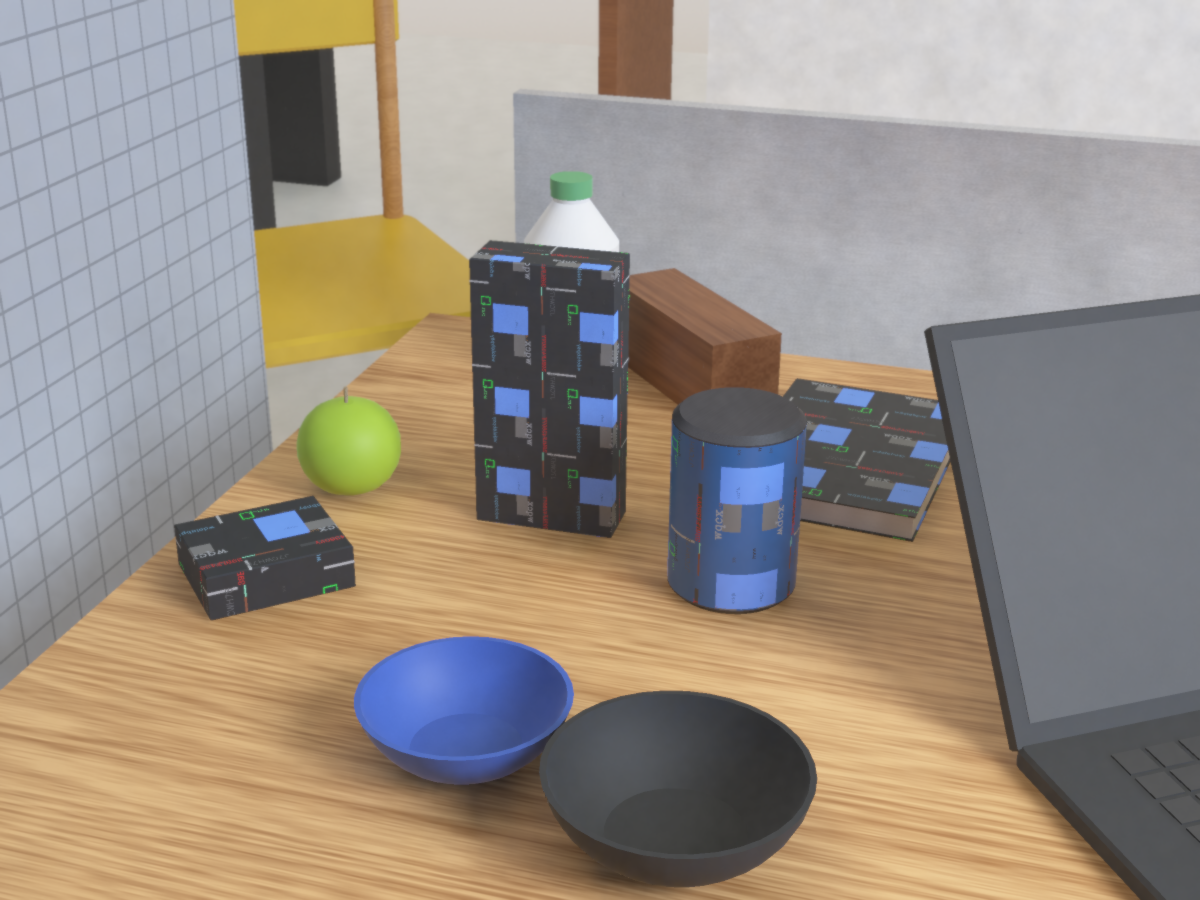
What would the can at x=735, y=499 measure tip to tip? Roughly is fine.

126 millimeters

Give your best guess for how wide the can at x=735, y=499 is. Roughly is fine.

71 millimeters

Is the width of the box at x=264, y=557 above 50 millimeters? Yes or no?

yes

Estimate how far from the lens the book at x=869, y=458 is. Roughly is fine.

1047 millimeters

